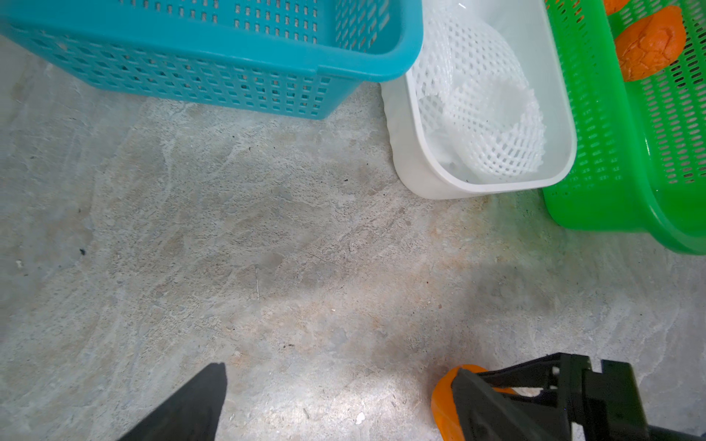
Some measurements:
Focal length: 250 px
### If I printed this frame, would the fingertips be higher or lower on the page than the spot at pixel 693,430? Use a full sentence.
In the frame, the fingertips appear higher than the spot at pixel 693,430.

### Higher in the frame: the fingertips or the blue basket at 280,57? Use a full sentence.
In the frame, the blue basket at 280,57 appears higher than the fingertips.

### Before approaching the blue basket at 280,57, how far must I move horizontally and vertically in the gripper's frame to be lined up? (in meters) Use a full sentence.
The sideways and vertical offset from the gripper's axis to the blue basket at 280,57 is 0.030m left and 0.105m up.

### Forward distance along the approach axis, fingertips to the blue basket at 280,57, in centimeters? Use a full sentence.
The blue basket at 280,57 lies ahead of the gripper tips, along the gripper axis, by 8.1cm.

